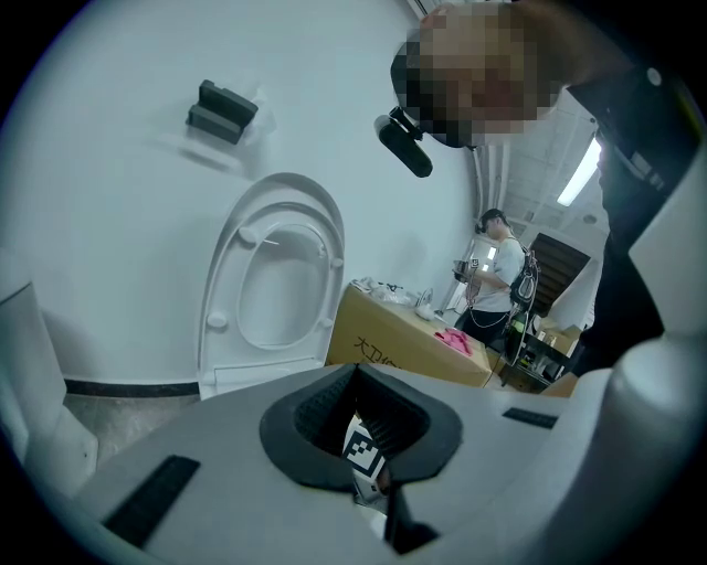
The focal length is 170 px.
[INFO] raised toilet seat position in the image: x=276, y=287
